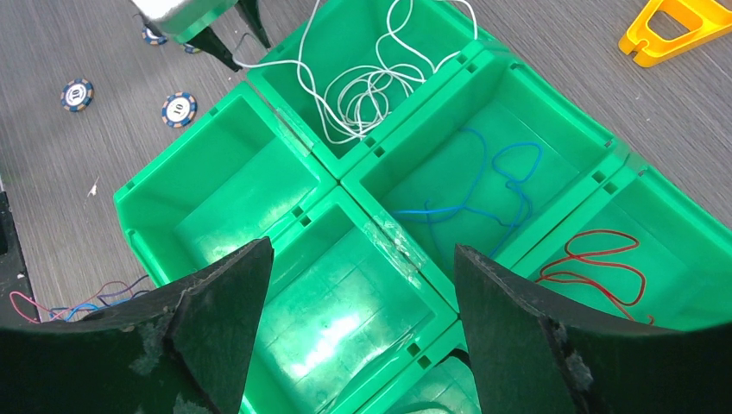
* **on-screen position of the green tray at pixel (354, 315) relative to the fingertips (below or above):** below
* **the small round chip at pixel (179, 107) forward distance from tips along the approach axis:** 25.1 centimeters
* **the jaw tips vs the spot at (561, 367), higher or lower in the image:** higher
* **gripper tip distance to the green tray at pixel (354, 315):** 18.6 centimeters
